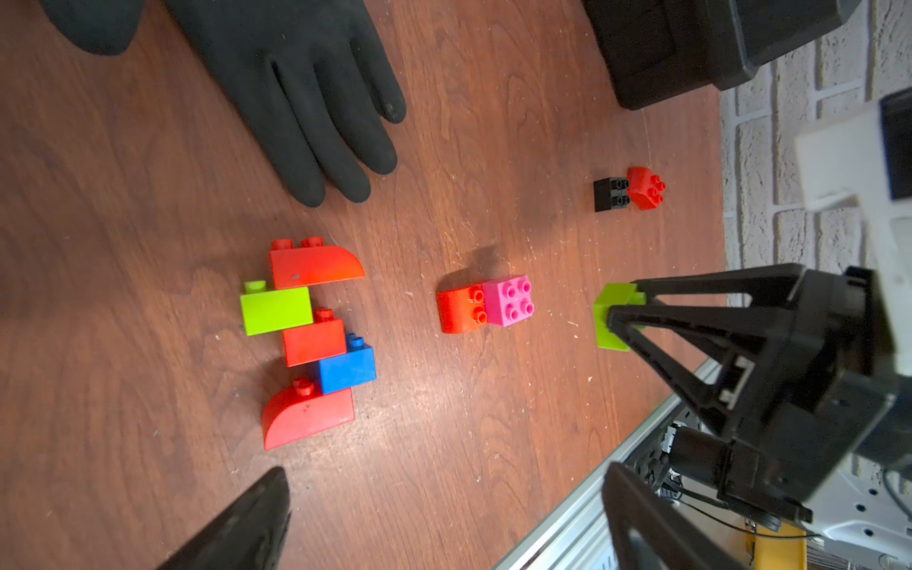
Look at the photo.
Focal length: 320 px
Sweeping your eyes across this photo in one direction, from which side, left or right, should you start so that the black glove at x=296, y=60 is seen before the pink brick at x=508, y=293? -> left
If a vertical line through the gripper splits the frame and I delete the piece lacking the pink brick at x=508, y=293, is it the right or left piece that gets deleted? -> left
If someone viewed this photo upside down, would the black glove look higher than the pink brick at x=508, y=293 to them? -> no
